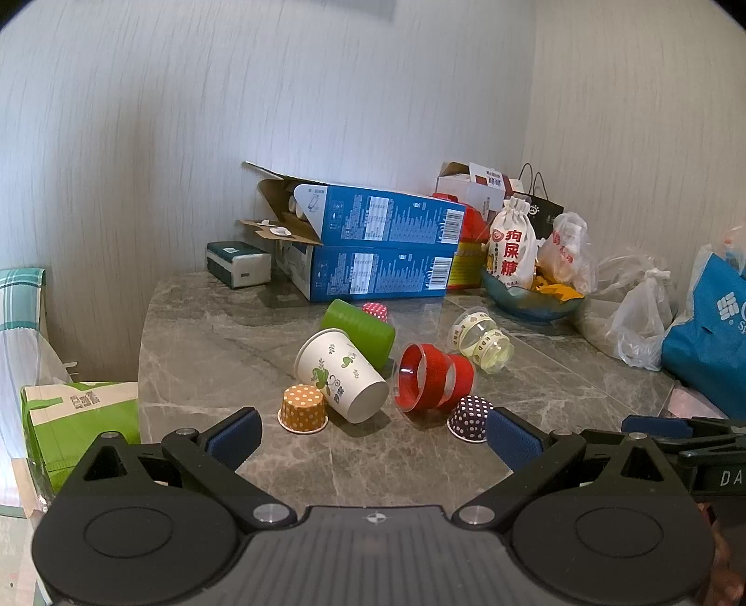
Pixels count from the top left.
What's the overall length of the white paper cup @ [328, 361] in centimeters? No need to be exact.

10

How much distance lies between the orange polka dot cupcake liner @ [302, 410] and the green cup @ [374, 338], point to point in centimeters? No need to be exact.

13

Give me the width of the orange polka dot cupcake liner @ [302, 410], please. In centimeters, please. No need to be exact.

4

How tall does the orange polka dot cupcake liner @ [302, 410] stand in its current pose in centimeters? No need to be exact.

3

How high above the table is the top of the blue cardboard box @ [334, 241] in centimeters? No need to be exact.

19

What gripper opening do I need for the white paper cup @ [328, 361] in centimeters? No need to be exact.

5

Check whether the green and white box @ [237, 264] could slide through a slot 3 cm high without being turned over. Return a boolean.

False

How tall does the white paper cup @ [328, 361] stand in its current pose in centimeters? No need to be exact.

7

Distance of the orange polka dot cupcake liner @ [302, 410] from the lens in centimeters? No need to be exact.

30

